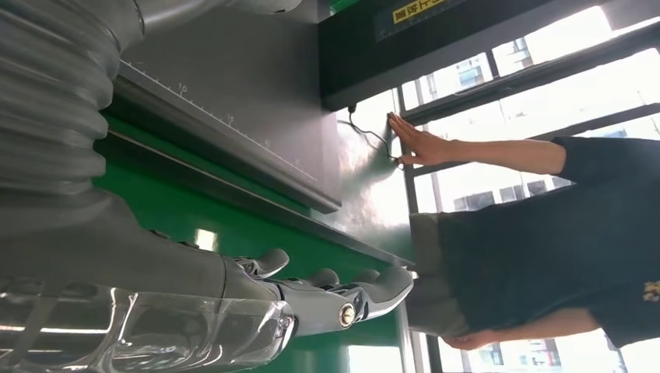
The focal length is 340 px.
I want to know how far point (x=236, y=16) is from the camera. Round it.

That's 31 cm.

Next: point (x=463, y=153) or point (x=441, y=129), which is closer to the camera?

The closer one is point (x=463, y=153).

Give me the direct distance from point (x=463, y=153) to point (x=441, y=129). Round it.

Close to 125 cm.

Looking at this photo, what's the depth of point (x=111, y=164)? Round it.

I'd estimate 26 cm.

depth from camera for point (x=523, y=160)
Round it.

67 cm, roughly.

